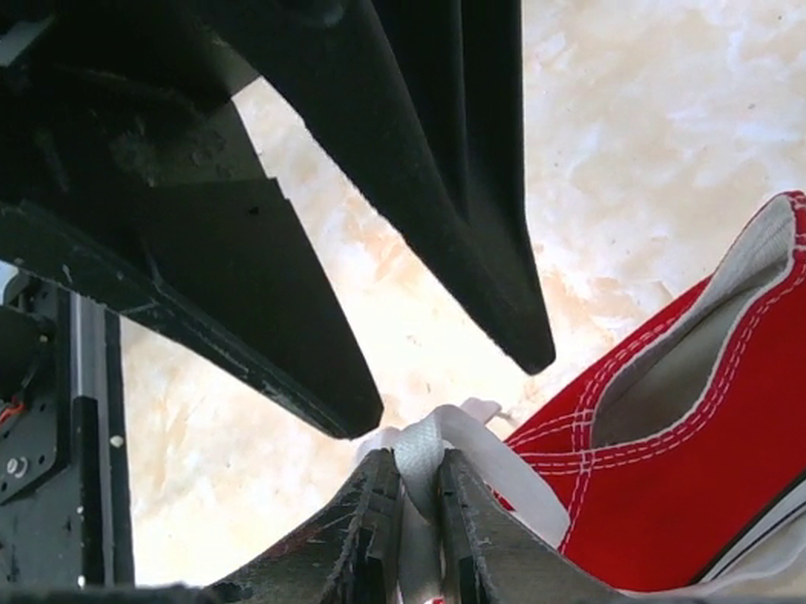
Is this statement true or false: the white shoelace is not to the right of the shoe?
true
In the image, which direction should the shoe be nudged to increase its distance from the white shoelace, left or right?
right
